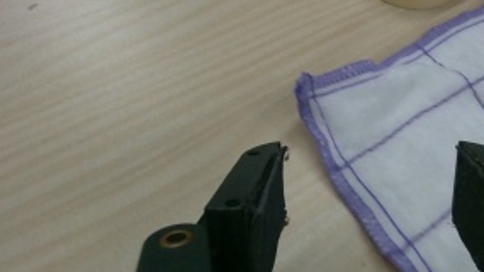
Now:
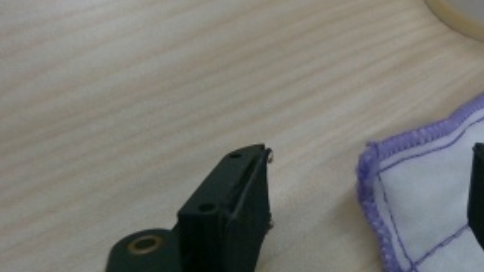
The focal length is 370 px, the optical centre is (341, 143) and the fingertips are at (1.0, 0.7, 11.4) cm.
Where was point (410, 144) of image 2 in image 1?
[341, 78]
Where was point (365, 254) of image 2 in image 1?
[308, 155]
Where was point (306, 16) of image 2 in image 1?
[265, 2]
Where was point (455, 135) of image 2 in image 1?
[381, 71]
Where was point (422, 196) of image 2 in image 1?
[352, 114]
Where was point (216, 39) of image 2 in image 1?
[195, 24]
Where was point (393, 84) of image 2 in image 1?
[334, 43]
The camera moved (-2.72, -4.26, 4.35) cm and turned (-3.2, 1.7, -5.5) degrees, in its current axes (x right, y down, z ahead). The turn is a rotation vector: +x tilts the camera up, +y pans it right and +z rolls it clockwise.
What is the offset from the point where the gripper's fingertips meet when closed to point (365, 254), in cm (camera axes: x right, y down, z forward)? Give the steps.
In image 1: (308, 155)
Lens distortion: small
Without the rotation = (308, 155) rotated by (3.2, -1.7, 5.5) degrees = (297, 131)
Parallax in y = 131 − 254 = -123 px
Pixels from centre = 131 − 143 = -12 px
Depth = (focal length × move down − pixels from centre × move ahead) / parallax = (370 × (-4.26) − (-12) × 4.35) / (-123) = (-1576.2 − (-52.2)) / (-123) = -1524 / (-123) = 12.4 cm
Right of the camera = (x − centre x) × depth / focal length = (365 − 341) × 12.4 / 370 = 0.8 cm
Down from the camera = (y − centre y) × depth / focal length = (254 − 143) × 12.4 / 370 = 3.7 cm
Offset = (right, down, depth) − fingertips = (0.8, 3.7, 12.4) − (1.0, 0.7, 11.4) = (-0.2, 3.0, 1.0) cm
Is that point where the fingertips would close? no
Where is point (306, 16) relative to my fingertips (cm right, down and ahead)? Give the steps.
In image 1: (265, 2)
Lens distortion: small
Without the rotation = (265, 2) rotated by (3.2, -1.7, 5.5) degrees = (267, -31)
Parallax in y = -31 − 16 = -47 px
Pixels from centre = -31 − 143 = -174 px
Depth = (focal length × move down − pixels from centre × move ahead) / parallax = (370 × (-4.26) − (-174) × 4.35) / (-47) = (-1576.2 − (-756.9)) / (-47) = -819.3 / (-47) = 17.4 cm
Right of the camera = (x − centre x) × depth / focal length = (306 − 341) × 17.4 / 370 = -1.6 cm
Down from the camera = (y − centre y) × depth / focal length = (16 − 143) × 17.4 / 370 = -6.0 cm
Offset = (right, down, depth) − fingertips = (-1.6, -6.0, 17.4) − (1.0, 0.7, 11.4) = (-2.6, -6.7, 6.0) cm
Is that point where the fingertips would close? no
